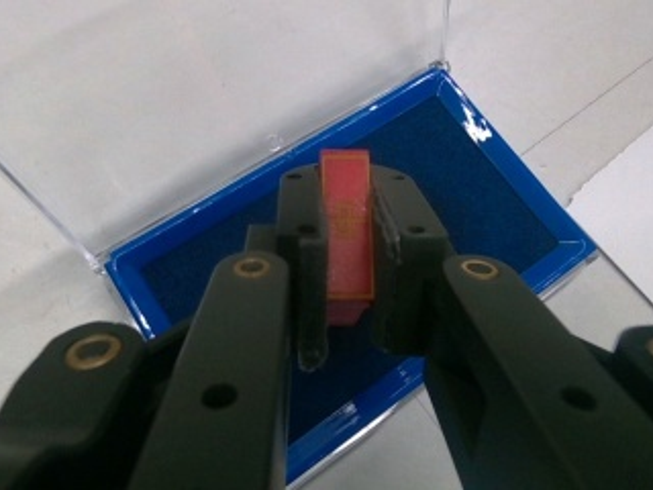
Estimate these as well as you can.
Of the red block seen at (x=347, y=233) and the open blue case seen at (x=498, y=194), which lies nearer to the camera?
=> The red block
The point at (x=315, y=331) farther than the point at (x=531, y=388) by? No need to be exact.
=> ~4 centimeters
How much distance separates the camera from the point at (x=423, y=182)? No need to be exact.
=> ~15 centimeters
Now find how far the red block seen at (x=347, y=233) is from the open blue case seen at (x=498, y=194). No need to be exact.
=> ~7 centimeters
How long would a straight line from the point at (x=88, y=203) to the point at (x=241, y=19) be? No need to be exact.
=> ~9 centimeters
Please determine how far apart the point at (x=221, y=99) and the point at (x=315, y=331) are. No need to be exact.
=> ~11 centimeters
